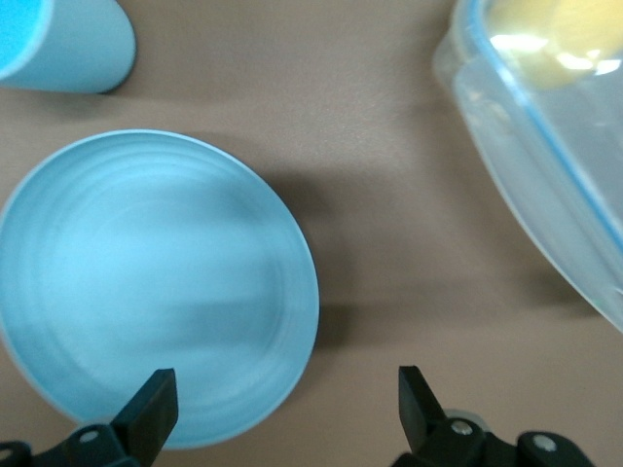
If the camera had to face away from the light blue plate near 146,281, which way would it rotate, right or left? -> Right.
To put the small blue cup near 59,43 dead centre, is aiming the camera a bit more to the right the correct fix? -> No.
